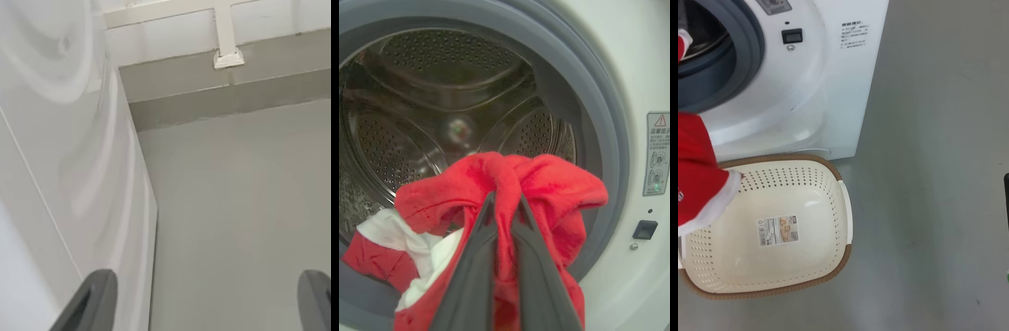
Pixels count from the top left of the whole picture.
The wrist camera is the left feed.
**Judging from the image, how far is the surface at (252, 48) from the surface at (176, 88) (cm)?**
24.5 cm.

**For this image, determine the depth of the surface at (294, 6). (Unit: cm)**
108.4 cm.

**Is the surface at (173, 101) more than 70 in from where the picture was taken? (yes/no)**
No.

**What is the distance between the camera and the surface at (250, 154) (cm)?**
85.1 cm.

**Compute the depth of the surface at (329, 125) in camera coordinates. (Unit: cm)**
87.0 cm.

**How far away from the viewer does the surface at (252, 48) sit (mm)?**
1106 mm.

